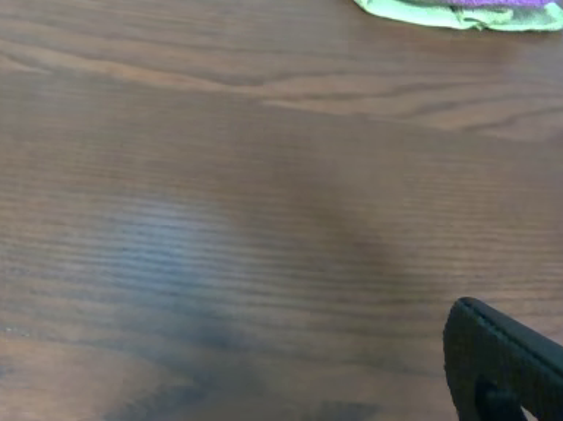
- To move the green cloth at pixel (389, 5) farther from the middle of the picture, which way would it have to go, left or right?
- right
- If I pad the canvas so the green cloth at pixel (389, 5) ends up centred, which side needs the extra padding, left or right?
- right
